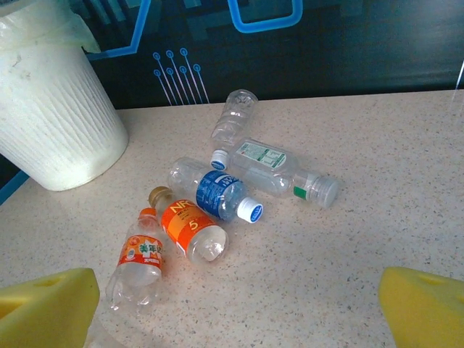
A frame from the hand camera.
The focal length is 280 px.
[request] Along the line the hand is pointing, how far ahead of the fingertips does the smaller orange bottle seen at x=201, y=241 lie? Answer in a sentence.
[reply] Along the gripper's pointing direction, the smaller orange bottle seen at x=201, y=241 lies ahead of the fingertips by 8.0 inches.
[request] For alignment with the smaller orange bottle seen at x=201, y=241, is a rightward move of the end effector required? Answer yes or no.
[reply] no
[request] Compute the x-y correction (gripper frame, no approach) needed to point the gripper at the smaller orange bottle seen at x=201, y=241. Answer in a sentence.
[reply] To line the gripper up with the smaller orange bottle seen at x=201, y=241 in its own frame, it should move 1.6 inches left and 5.8 inches down.
